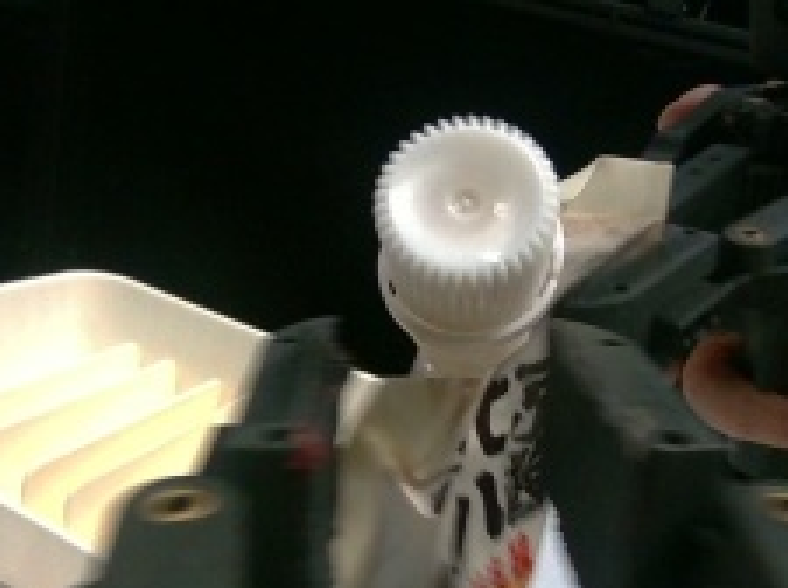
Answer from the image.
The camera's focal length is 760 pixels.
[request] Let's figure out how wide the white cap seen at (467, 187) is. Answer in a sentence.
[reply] The white cap seen at (467, 187) is approximately 28 mm in width.
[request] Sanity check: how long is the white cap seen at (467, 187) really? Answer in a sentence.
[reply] Tip to tip, the white cap seen at (467, 187) measures about 41 mm.
